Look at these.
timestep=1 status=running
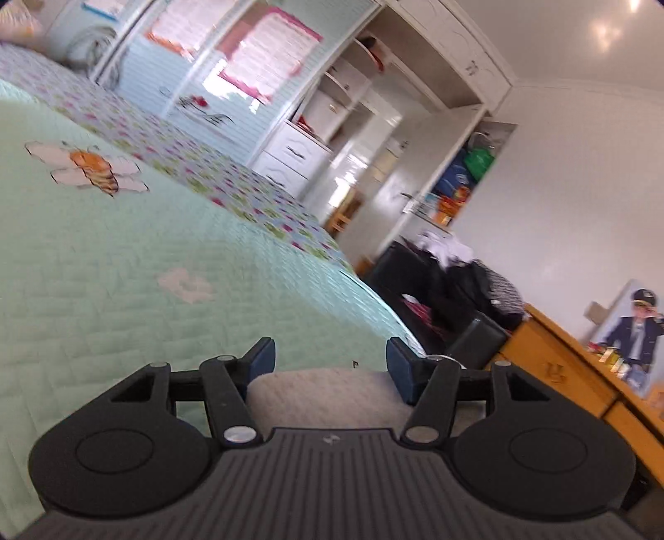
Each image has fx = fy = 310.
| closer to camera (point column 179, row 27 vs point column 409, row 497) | point column 409, row 497 |
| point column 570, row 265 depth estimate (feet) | 4.1 |
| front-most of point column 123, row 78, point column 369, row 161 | point column 123, row 78 |
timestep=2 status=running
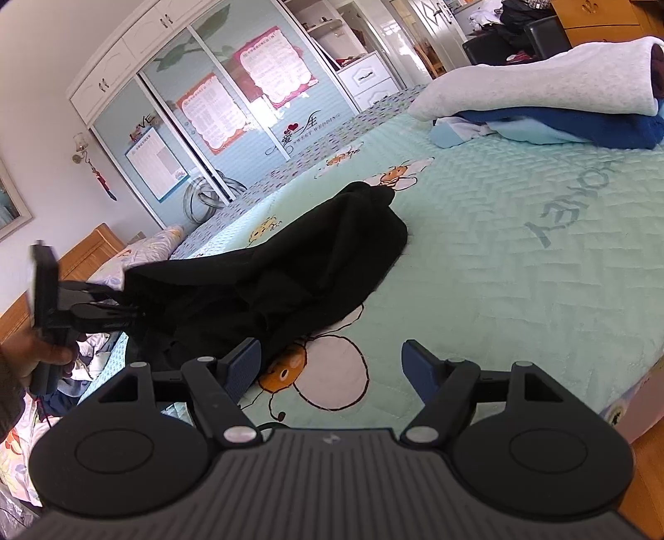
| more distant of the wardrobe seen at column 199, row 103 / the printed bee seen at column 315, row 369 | wardrobe |
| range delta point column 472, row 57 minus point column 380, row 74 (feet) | -2.8 |
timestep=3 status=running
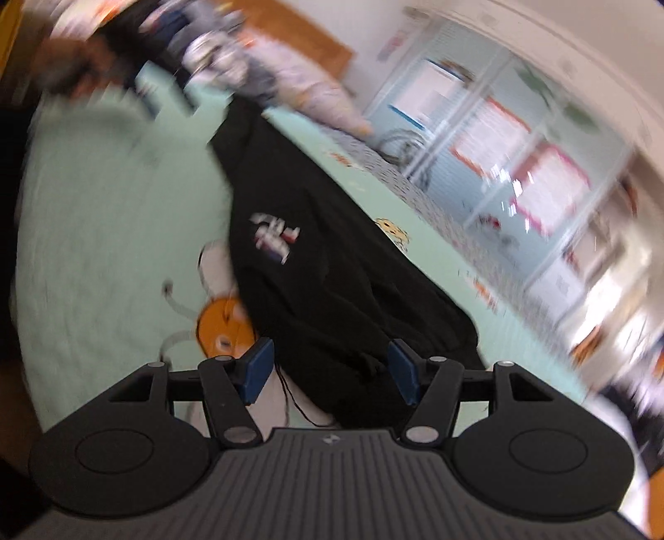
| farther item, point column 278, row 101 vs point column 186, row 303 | point column 278, row 101 |
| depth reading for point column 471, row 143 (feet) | 7.4 |
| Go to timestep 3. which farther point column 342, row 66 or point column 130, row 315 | point column 342, row 66 |
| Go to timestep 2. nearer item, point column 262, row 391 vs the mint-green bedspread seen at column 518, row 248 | mint-green bedspread seen at column 518, row 248 |
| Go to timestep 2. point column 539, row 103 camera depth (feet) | 0.8 |
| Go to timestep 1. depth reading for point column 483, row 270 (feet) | 4.3 |
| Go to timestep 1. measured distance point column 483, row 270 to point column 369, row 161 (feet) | 7.2 |
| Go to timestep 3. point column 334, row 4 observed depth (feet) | 5.1 |
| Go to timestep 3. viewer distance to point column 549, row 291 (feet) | 6.6 |
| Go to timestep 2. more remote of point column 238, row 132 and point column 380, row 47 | point column 380, row 47 |
